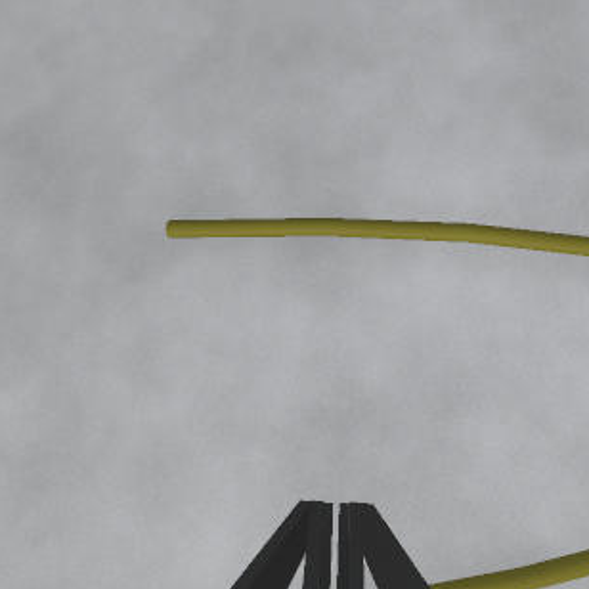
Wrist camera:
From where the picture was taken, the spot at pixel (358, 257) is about 0.19 m away.
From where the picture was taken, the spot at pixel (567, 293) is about 0.18 m away.
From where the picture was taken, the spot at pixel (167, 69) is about 0.22 m away.
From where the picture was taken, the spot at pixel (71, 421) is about 0.21 m away.
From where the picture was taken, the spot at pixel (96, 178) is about 0.22 m away.
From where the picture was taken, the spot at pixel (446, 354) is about 0.19 m away.
